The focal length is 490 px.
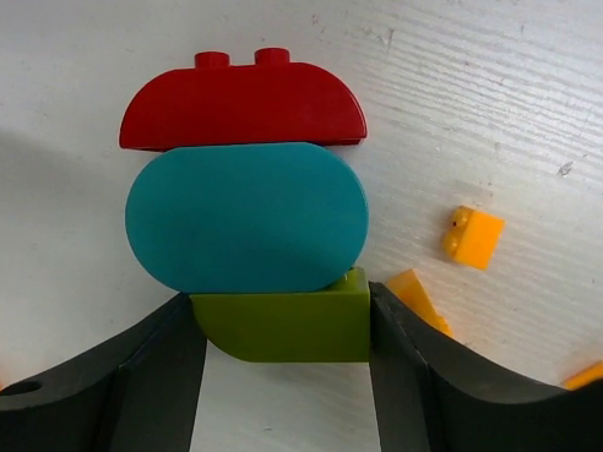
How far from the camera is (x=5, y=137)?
0.541 feet

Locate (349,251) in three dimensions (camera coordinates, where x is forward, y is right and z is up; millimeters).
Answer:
(121, 12, -6)

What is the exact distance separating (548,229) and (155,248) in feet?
0.388

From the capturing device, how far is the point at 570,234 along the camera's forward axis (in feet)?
0.494

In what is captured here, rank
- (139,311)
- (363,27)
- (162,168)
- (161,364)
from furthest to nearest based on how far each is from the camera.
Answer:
(139,311)
(363,27)
(162,168)
(161,364)

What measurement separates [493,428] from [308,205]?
0.077m

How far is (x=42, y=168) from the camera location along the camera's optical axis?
0.542 feet

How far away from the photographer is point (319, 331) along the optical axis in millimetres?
127

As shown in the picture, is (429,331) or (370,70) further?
(370,70)

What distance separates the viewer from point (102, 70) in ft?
0.520

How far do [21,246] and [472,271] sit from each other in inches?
6.09

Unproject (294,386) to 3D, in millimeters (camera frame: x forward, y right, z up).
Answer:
(167, -2, -56)

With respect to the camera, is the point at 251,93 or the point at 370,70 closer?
the point at 251,93

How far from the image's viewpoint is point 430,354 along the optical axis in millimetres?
89

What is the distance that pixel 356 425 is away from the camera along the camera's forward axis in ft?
0.545

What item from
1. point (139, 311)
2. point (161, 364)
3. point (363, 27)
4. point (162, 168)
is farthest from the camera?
point (139, 311)

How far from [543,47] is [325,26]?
2.59 inches

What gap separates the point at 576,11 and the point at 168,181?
0.127m

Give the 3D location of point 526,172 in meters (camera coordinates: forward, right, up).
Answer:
(0.149, 0.070, 0.017)

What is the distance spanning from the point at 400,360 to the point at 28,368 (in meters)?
0.146

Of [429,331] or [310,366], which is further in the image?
[310,366]

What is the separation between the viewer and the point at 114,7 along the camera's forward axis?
0.510 feet

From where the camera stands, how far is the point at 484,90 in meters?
0.147
